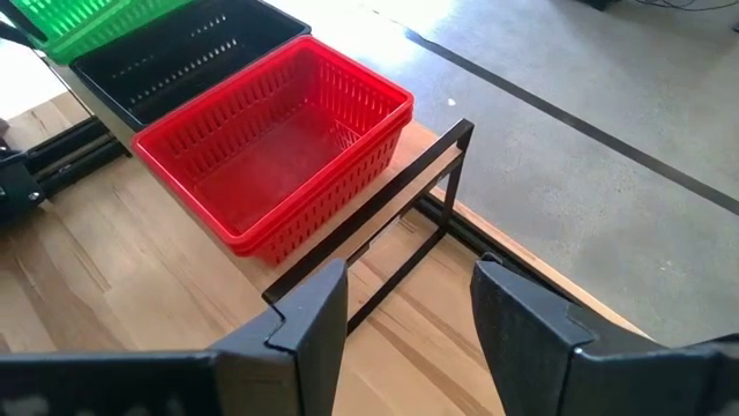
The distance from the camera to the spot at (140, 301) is 40.4 cm.
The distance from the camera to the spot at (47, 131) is 53.5 cm.
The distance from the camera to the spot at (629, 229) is 145.2 cm.
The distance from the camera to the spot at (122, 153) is 51.7 cm.
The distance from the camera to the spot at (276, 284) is 22.5 cm.
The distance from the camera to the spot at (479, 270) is 9.5 cm.
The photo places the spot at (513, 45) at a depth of 210.7 cm.
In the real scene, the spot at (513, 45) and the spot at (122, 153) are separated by 212.3 cm, point to point.
